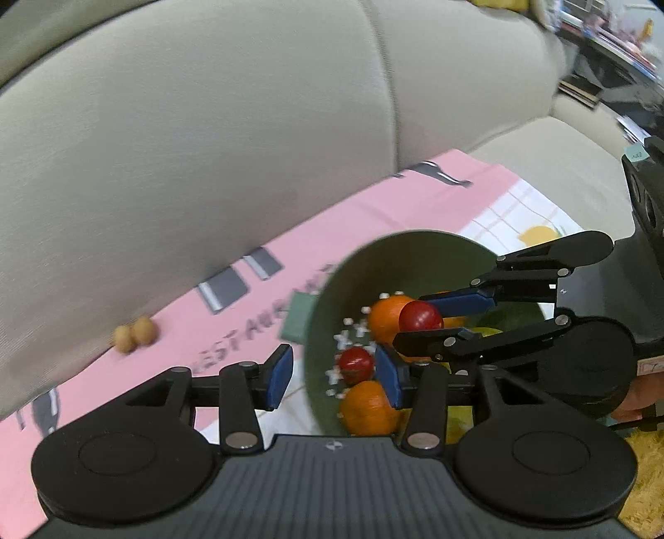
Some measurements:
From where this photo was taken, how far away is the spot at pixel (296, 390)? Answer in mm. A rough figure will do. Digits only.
227
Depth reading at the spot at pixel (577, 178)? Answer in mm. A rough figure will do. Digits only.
425
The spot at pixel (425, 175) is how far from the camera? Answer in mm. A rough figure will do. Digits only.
384
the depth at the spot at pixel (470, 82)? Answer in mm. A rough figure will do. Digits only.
408
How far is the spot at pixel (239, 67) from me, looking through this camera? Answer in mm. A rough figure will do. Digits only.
227
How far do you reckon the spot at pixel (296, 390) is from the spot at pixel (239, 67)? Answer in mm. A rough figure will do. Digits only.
284
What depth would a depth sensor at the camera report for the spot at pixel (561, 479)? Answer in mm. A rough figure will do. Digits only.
37
